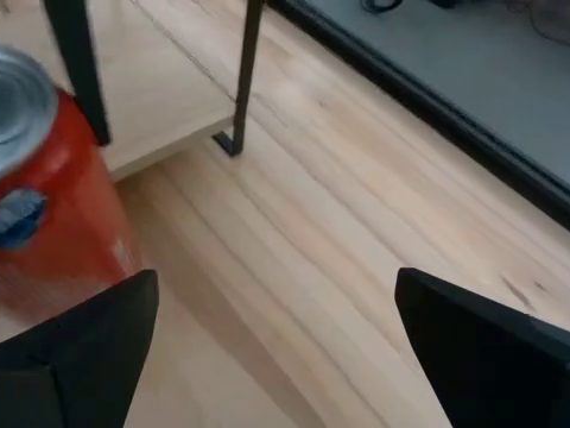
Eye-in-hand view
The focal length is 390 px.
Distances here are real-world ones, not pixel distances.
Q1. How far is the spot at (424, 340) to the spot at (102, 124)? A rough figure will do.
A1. 5 inches

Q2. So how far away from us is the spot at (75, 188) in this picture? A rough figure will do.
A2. 4 inches

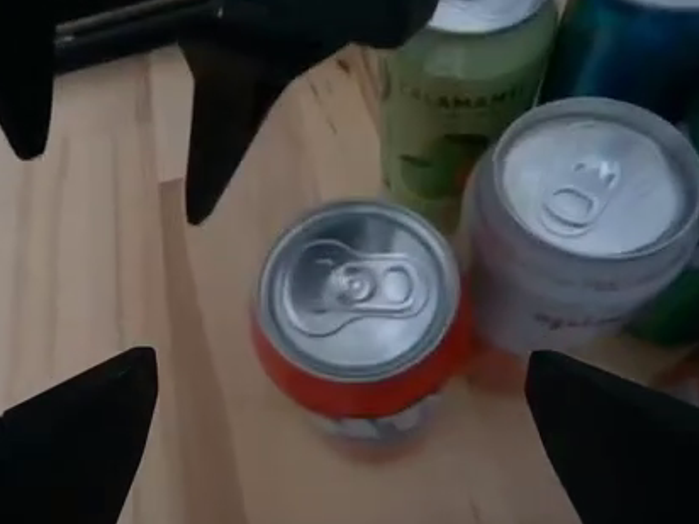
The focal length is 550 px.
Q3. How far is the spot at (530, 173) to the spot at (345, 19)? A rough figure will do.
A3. 3 inches

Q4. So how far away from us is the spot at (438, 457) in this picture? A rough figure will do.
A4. 9 inches

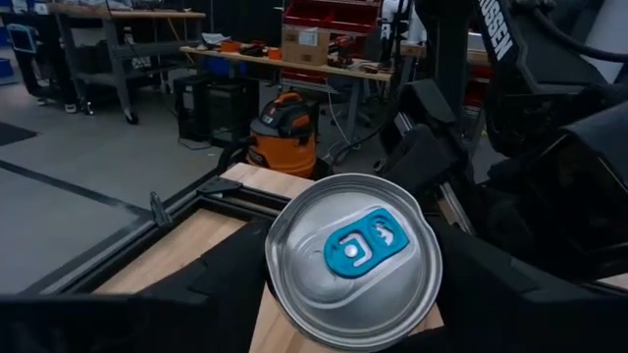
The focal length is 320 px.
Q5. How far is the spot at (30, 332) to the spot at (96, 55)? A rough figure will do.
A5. 157 inches

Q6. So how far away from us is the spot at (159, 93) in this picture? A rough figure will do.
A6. 160 inches

